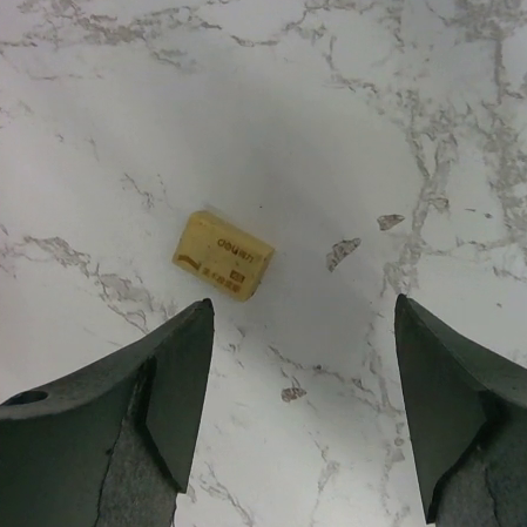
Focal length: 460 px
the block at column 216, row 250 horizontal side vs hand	Left
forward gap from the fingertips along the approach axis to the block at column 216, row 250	27 mm
